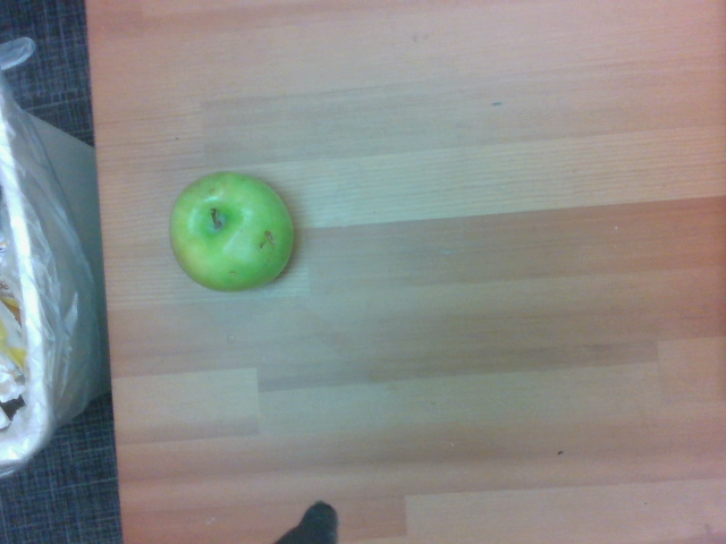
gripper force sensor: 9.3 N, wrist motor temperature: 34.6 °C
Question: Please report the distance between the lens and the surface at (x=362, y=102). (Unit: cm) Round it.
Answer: 40

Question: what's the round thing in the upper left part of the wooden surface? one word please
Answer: apple

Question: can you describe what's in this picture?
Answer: a green apple sits on a striped wooden surface, with a plastic-lined bin at the left edge and the dark tip of something at the bottom.

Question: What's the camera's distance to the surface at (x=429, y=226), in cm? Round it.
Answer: 40

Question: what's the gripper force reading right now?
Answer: the gripper force is reading 9.3 N.

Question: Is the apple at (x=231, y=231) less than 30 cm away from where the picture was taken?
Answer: no

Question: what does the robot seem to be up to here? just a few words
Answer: probably reaching to pick up the apple

